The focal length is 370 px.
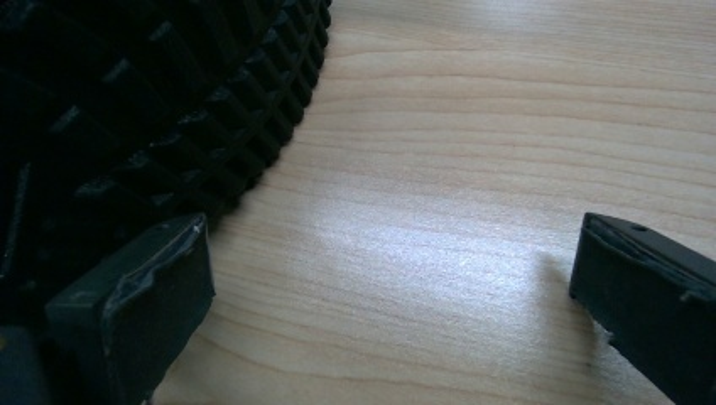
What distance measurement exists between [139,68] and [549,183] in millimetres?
116

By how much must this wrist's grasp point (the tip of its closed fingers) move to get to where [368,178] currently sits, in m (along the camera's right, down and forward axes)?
(-0.005, -0.015, 0.010)

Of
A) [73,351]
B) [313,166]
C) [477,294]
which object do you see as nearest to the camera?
[73,351]

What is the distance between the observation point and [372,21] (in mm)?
155

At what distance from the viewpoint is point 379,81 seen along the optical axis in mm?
140

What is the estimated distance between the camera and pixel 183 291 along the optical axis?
0.070m

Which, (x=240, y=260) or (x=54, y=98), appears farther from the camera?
(x=240, y=260)

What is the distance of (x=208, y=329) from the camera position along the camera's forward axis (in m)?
0.106

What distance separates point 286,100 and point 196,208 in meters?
0.049

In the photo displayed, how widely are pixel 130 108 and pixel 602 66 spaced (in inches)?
5.92

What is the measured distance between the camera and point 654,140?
0.117 meters

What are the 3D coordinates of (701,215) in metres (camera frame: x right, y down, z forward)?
(0.099, 0.004, 0.105)

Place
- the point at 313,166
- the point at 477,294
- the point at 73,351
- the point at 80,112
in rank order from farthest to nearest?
the point at 313,166
the point at 477,294
the point at 80,112
the point at 73,351

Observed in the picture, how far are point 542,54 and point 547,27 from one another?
0.015 meters

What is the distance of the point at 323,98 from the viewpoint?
0.140 m

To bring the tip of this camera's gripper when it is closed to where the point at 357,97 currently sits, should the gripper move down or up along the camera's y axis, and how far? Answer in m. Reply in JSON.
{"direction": "up", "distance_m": 0.046}

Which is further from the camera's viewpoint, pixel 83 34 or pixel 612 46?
pixel 612 46

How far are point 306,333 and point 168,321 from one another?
4.5cm

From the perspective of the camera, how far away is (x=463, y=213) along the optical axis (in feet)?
0.372

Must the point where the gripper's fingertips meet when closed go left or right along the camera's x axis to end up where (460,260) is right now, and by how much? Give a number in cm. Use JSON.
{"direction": "right", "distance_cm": 2.1}

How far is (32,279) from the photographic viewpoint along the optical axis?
0.216 feet

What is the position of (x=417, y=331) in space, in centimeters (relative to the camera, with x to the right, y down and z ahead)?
(1.7, 3.5, 10.0)

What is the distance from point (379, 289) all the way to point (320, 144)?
2.18 inches

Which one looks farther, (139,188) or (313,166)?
(313,166)

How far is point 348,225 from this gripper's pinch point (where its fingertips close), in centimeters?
1.2

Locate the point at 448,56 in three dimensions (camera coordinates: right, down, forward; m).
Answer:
(0.035, -0.056, 0.142)

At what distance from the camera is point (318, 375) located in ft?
0.322
